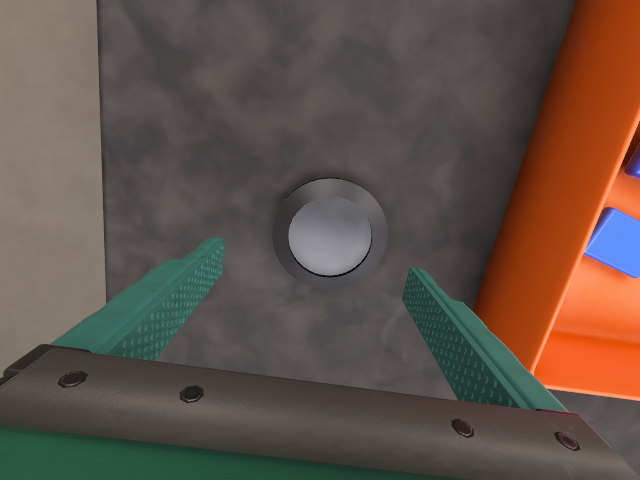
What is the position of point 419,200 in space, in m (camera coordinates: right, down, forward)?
(0.087, -0.035, 0.275)

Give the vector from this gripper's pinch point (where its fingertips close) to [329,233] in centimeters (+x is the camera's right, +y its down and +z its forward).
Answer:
(1.1, -2.5, 6.4)

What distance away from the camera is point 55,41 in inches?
34.75

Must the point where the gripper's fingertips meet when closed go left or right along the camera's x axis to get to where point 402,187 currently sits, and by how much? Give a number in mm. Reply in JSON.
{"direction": "right", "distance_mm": 74}

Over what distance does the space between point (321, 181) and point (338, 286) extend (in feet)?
0.312

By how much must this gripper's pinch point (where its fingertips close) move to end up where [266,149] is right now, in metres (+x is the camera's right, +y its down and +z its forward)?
(-0.042, -0.095, 0.054)

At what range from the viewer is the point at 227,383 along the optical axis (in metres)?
0.070

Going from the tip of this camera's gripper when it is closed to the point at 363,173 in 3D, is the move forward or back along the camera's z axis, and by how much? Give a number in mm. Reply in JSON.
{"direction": "forward", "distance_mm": 61}

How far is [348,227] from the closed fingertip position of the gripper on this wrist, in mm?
75

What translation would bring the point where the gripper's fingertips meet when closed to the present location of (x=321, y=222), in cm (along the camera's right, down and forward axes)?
(0.4, -3.5, 6.1)

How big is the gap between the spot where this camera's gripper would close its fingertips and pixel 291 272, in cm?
7.7

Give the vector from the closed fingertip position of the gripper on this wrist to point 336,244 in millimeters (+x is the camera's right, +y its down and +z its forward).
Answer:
(17, -16, 67)

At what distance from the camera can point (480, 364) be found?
0.115m

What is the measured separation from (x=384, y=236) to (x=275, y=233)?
0.309ft

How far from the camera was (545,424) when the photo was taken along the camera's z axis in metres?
0.074

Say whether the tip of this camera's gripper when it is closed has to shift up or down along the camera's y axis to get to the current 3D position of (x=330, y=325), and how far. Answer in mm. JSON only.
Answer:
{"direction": "down", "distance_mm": 64}

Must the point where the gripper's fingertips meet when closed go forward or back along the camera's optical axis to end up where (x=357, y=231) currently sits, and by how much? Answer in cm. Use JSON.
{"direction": "forward", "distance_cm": 6.4}

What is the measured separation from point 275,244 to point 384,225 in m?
0.095

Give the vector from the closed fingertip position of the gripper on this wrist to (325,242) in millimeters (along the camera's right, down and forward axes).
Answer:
(7, -18, 66)

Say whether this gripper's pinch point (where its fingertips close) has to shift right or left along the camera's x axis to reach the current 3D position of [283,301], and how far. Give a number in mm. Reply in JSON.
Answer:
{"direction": "left", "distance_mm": 32}
